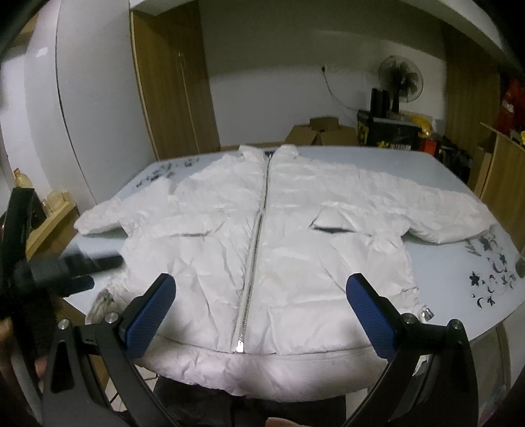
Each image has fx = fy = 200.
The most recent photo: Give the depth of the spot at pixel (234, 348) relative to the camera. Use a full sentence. The camera sees the spot at pixel (234, 348) at a depth of 199 millimeters.
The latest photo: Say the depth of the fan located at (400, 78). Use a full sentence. The camera depth at the fan located at (400, 78) is 1092 millimeters.
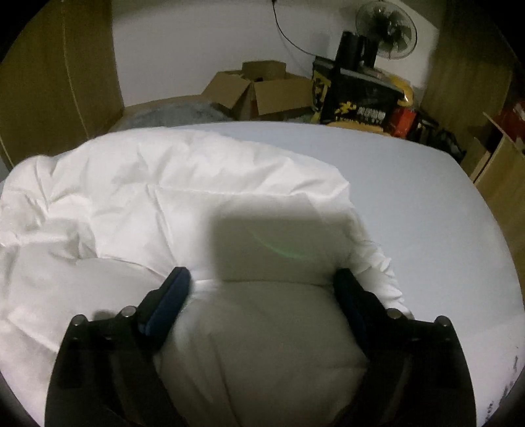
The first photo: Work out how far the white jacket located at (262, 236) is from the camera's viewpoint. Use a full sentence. The depth of the white jacket located at (262, 236) is 324 millimeters.
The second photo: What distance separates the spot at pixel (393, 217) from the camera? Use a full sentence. Relative to the camera, the spot at pixel (393, 217) sits at a depth of 196 millimeters.
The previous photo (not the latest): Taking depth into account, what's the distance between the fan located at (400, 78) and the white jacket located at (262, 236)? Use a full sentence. The fan located at (400, 78) and the white jacket located at (262, 236) are 1858 millimeters apart.
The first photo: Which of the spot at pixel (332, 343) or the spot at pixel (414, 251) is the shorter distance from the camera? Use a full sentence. Out of the spot at pixel (332, 343) and the spot at pixel (414, 251), closest to the camera is the spot at pixel (332, 343).
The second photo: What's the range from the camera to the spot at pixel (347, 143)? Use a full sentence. In camera coordinates, the spot at pixel (347, 143) has a depth of 276 millimeters.
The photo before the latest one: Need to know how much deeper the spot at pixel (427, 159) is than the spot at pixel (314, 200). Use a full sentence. Behind the spot at pixel (314, 200), at a greater camera distance, sits the spot at pixel (427, 159), by 206 millimeters.
